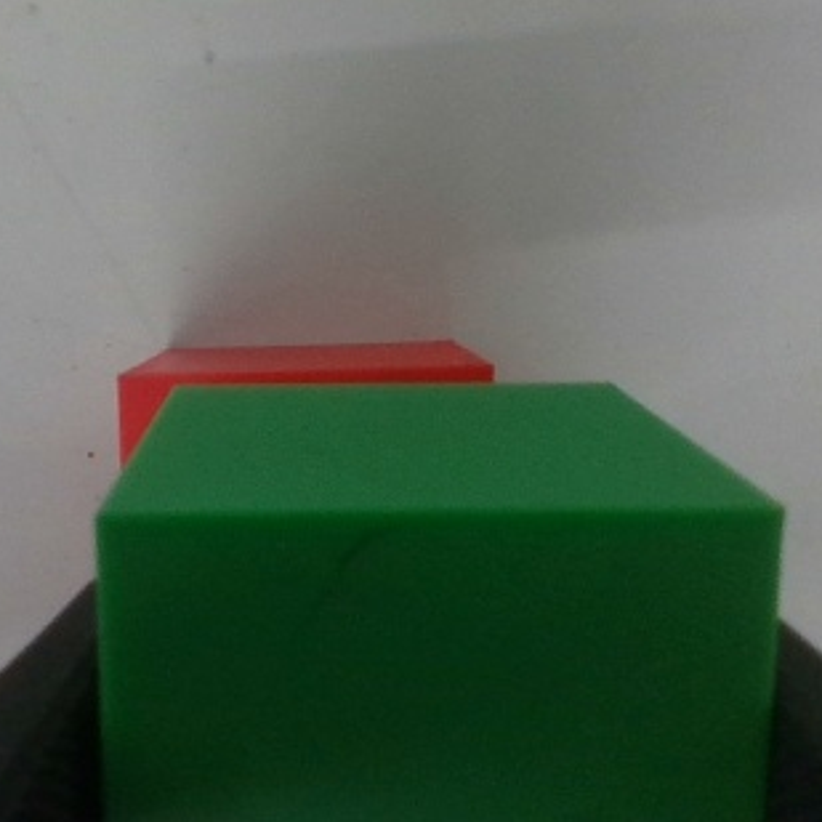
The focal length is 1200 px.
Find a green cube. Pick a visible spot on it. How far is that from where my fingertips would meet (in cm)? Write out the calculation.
Where the fingertips would meet: at (408, 687), depth ~ 11.9 cm
Green cube: at (437, 578), depth ~ 9.7 cm
Ahead = object depth - fingertip depth = 9.7 - 11.9 = -2.2 cm
Right of the fingertips ~ 0.1 cm
Down from the fingertips ~ -1.5 cm
Straight-line distance = sqrt(ahead**2 + right**2 + down**2) = sqrt((-2.2)**2 + 0.1**2 + (-1.5)**2) = 2.7 cm
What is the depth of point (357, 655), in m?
0.097
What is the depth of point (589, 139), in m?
0.207
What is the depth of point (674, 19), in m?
0.206
